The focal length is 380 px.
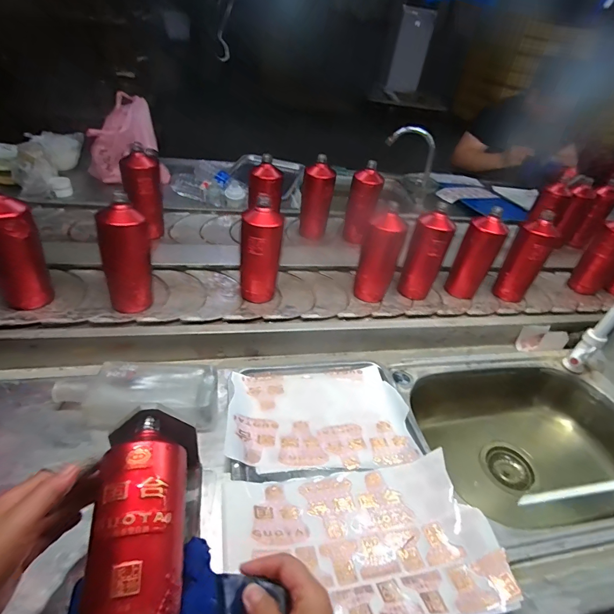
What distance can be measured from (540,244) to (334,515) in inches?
28.48

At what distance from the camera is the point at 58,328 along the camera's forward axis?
2.100 ft

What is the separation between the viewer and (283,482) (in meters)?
0.498

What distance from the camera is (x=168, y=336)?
0.662 m

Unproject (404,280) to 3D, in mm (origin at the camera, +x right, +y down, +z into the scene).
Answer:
(221, -59, 850)

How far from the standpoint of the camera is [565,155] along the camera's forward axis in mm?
1794

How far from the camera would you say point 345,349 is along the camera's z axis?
2.489 feet

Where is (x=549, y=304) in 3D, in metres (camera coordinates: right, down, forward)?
(0.584, -0.006, 0.906)

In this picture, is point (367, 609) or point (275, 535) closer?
point (367, 609)

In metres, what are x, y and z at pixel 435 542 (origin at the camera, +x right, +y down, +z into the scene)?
(0.156, 0.286, 0.456)

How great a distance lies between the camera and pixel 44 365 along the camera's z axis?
64.4 cm

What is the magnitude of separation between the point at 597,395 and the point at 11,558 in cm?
88.7

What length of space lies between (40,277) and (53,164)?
62.0cm

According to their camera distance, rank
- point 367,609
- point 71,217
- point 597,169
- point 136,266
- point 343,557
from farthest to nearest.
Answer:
point 597,169, point 71,217, point 136,266, point 343,557, point 367,609

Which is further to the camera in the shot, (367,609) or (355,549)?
(355,549)

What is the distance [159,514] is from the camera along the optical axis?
338 millimetres

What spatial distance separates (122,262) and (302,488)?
48.4 centimetres

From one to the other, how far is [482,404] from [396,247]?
15.17 inches

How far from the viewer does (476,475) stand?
699 mm

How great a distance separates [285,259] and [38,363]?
20.96 inches

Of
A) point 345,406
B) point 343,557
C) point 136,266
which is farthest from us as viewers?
point 136,266

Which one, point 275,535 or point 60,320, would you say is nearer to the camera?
point 275,535
